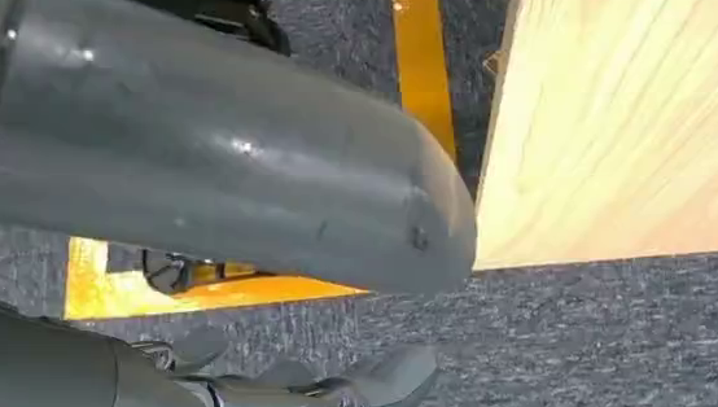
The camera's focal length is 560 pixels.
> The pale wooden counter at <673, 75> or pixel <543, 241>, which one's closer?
pale wooden counter at <673, 75>
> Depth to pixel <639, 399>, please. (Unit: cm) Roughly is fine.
62
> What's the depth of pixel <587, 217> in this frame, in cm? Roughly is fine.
51
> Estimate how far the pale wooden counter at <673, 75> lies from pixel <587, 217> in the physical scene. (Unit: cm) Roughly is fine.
23
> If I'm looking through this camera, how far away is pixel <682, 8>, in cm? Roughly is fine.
24
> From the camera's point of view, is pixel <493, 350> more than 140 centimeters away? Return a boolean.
False
